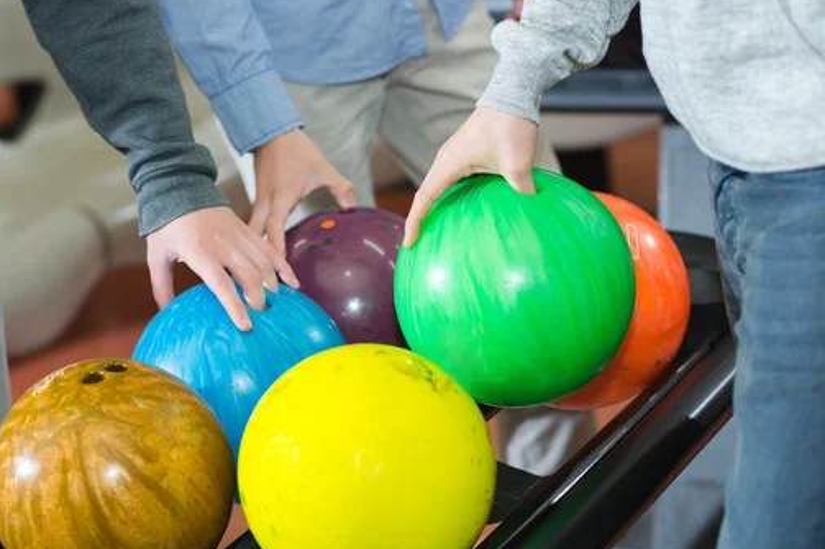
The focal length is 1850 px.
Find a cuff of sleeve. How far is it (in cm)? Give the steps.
Position in the image: (174, 199)
Edge pixels: (138, 210), (215, 184)
Apparent size = √((215 − 138)² + (210 − 184)²) = 81 px
Physical size ≈ 8.2 cm
Distance = focal length × physical size / apparent size = 1850 × 8.2 / 81 = 187.3 cm
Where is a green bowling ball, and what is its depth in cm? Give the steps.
Position in the image: (517, 289)
Edge pixels: (396, 292), (633, 284)
Apparent size = √((633 − 396)² + (292 − 284)²) = 237 px
Physical size ≈ 22.4 cm
Distance = focal length × physical size / apparent size = 1850 × 22.4 / 237 = 174.9 cm
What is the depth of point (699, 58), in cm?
153.3
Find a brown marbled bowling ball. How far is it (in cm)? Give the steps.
Position in the image: (109, 480)
Edge pixels: (0, 539), (220, 428)
Apparent size = √((220 − 0)² + (539 − 428)²) = 246 px
Physical size ≈ 21.5 cm
Distance = focal length × physical size / apparent size = 1850 × 21.5 / 246 = 161.7 cm
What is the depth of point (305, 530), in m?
1.573
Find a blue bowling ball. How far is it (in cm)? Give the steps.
Position in the image: (235, 349)
Edge pixels: (135, 359), (341, 335)
Apparent size = √((341 − 135)² + (359 − 335)²) = 207 px
Physical size ≈ 20.1 cm
Distance = focal length × physical size / apparent size = 1850 × 20.1 / 207 = 179.6 cm
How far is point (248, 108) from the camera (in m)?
2.088
